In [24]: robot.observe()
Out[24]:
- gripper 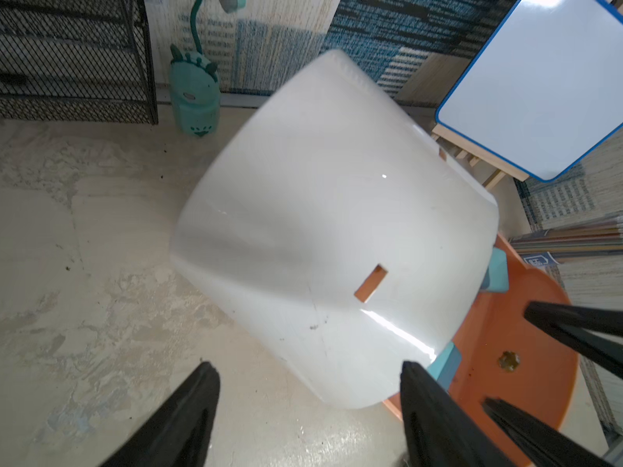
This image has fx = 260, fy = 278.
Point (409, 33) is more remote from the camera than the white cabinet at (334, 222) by 25.3 cm.
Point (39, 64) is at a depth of 30.6 cm.
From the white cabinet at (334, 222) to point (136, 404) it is 30.5 cm.
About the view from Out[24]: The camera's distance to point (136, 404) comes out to 28.6 cm.
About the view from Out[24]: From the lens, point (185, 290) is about 32.8 cm away.
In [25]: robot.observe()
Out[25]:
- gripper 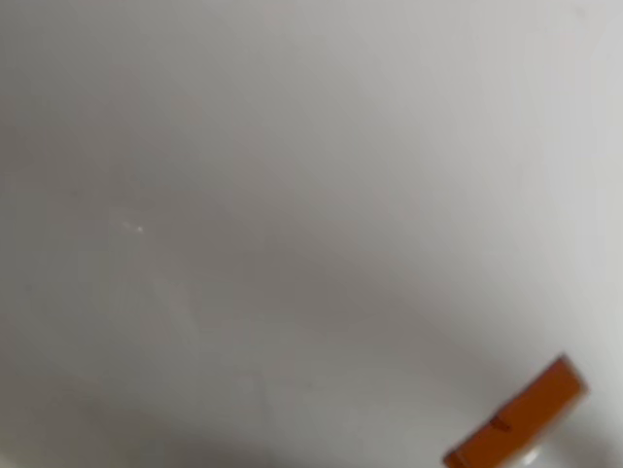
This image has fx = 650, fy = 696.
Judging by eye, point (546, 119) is 8.6 cm from the camera.
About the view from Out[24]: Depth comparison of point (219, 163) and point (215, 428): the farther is point (215, 428).
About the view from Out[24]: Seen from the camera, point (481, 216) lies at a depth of 16.8 cm.
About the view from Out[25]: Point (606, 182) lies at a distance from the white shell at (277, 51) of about 4.9 cm.
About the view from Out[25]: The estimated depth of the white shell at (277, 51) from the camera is 8.1 cm.
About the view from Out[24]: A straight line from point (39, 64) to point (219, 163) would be 35.5 cm long.
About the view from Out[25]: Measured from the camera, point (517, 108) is 8.5 cm away.
